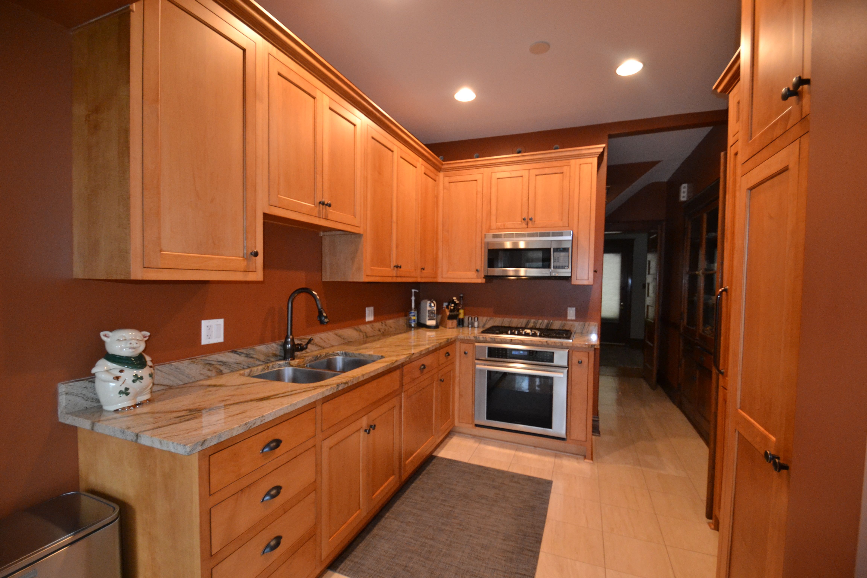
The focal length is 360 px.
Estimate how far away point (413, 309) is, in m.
3.551
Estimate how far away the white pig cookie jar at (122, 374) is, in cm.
123.8
